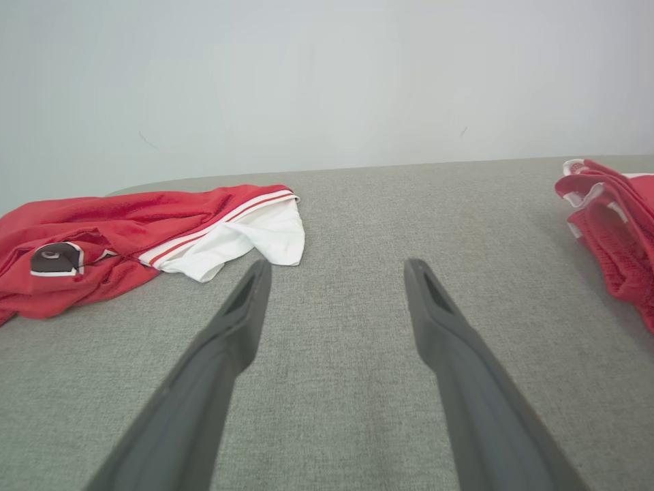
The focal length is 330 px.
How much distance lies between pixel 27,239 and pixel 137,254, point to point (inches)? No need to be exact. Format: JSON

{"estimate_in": 3}

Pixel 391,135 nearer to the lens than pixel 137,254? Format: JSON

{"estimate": false}

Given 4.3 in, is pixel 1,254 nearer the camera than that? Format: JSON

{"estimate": false}

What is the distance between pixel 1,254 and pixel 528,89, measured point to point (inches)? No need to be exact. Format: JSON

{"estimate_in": 29}

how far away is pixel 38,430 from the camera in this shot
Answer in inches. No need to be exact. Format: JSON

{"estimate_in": 7}

